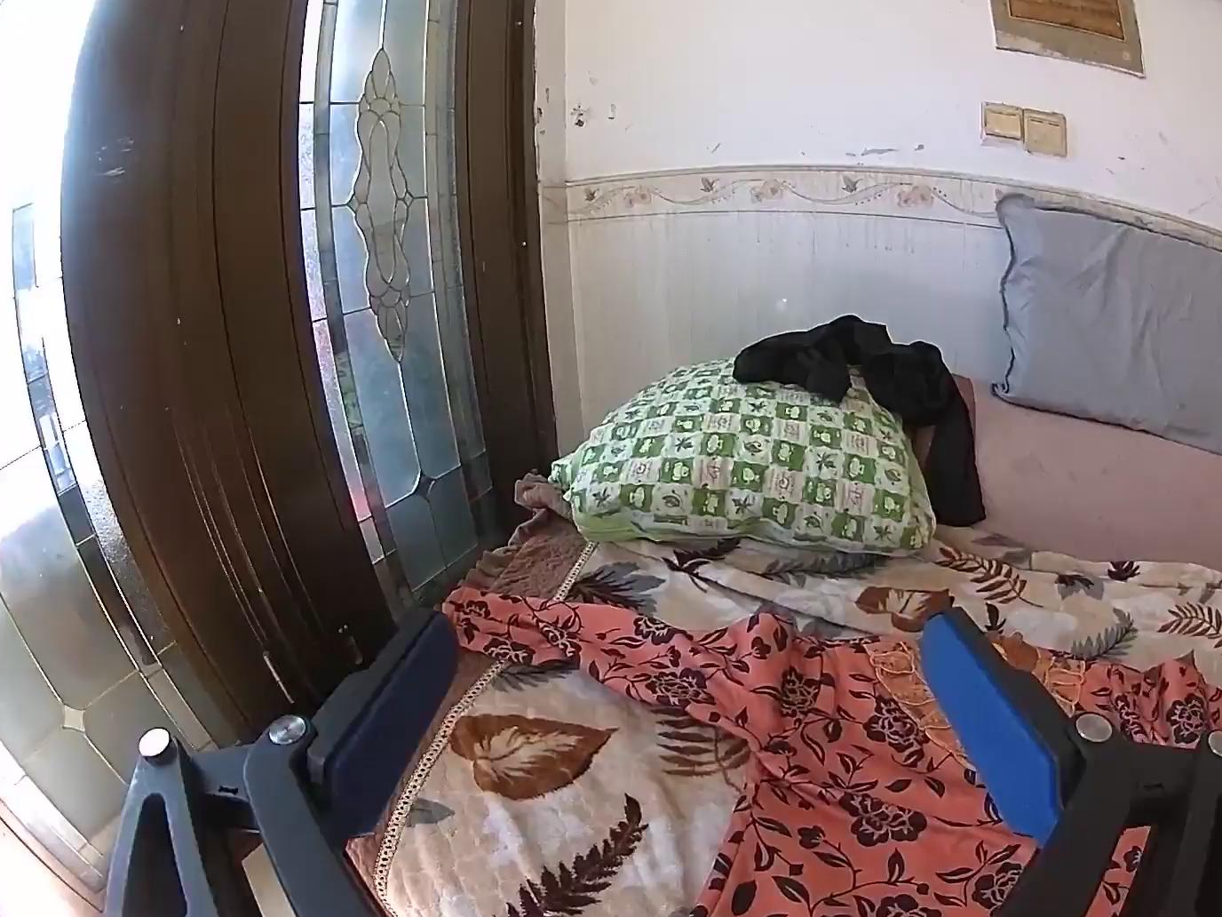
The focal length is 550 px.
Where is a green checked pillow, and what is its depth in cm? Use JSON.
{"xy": [706, 455], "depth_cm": 71.6}
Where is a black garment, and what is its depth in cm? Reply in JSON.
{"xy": [908, 378], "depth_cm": 78.3}
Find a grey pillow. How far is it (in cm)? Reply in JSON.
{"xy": [1130, 326], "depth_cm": 67.5}
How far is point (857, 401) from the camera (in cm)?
78.0
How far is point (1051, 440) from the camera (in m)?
0.73
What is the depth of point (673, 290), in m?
1.17
